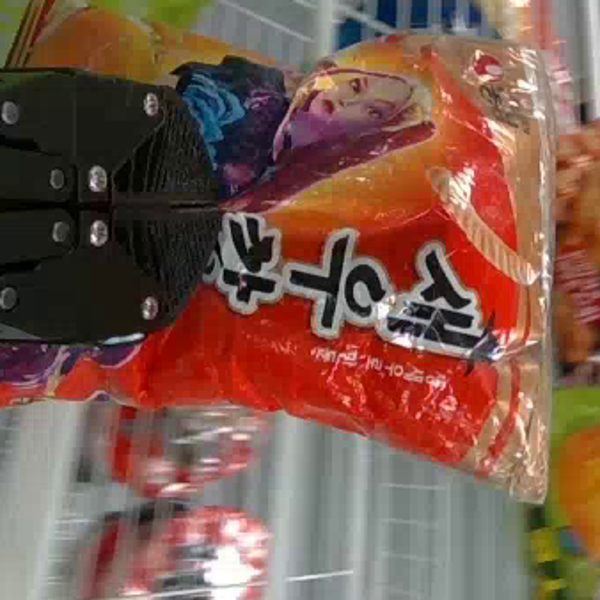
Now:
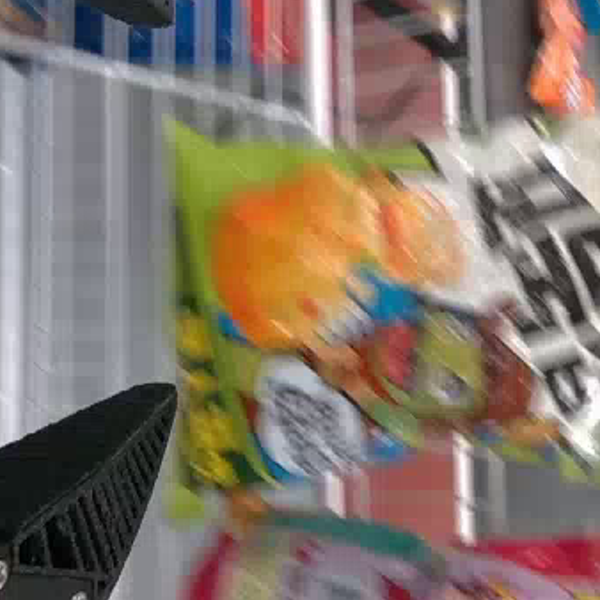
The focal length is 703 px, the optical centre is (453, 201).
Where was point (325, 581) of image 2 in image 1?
out of view
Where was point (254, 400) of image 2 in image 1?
out of view
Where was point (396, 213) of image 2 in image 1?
out of view
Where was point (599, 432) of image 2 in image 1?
out of view
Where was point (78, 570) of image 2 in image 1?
on the gripper
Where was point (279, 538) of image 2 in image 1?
out of view
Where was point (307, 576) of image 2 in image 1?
out of view
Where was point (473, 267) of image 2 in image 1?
out of view
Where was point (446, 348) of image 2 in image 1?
out of view
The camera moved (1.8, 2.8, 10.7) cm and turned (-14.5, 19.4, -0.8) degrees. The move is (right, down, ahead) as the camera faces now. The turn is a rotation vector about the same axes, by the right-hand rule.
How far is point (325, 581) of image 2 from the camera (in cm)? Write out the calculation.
Match in image 1: out of view, so can't triangulate
Estimated depth ≈ 26.4 cm
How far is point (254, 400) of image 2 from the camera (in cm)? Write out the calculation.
Match in image 1: out of view, so can't triangulate
Estimated depth ≈ 26.1 cm
